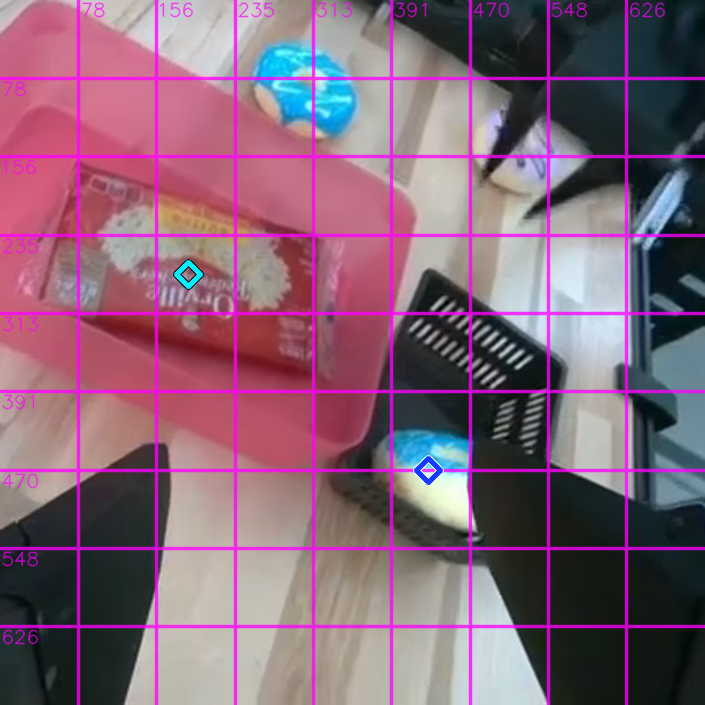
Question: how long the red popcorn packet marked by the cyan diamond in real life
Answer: 16.9 centimetres

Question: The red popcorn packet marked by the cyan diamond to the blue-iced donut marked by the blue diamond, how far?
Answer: 17.2 centimetres

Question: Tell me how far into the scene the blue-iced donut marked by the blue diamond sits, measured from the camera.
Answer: 32.4 centimetres

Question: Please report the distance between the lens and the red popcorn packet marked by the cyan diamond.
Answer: 37.0 centimetres

